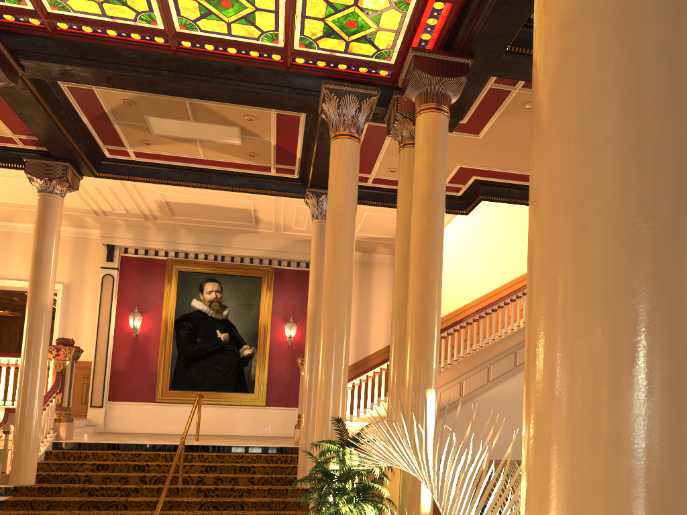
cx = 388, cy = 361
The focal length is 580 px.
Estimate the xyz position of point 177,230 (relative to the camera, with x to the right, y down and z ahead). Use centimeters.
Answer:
(-504, -309, 1375)

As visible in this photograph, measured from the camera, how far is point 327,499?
5.43m

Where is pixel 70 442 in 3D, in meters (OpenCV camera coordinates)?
(-5.36, 1.37, 9.82)

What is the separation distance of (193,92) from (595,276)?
23.6 ft

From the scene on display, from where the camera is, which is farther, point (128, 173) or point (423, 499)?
point (128, 173)

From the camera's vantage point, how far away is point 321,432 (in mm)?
6430

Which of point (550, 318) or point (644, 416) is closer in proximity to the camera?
point (644, 416)

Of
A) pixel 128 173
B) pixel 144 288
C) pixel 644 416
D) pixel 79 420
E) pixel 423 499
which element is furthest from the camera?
pixel 144 288

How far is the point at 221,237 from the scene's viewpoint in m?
13.9

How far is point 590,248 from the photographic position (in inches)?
39.8

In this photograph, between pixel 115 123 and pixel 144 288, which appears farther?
pixel 144 288

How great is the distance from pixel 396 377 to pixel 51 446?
6.60 metres

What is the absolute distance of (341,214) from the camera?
6636 mm

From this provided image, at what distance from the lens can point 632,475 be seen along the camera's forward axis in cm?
95

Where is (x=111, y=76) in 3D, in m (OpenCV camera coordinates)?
(-3.21, -3.24, 6.62)

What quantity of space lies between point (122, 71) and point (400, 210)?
138 inches

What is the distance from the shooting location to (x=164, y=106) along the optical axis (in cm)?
785

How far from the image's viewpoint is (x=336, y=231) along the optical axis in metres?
6.62

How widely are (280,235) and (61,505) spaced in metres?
7.75

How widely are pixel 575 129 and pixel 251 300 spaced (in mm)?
13839

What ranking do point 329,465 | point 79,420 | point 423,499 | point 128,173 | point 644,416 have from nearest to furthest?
point 644,416
point 423,499
point 329,465
point 128,173
point 79,420

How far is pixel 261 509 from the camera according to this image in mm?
8951

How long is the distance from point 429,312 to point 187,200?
788 centimetres
